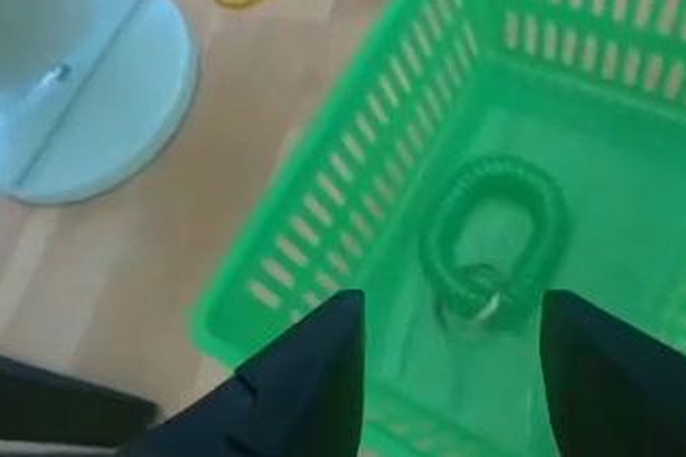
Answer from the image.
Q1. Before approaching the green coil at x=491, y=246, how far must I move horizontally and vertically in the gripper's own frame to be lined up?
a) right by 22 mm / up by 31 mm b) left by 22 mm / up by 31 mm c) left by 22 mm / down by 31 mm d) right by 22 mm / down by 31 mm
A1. d)

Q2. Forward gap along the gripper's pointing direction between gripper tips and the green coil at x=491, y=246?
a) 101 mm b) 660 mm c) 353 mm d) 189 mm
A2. a)

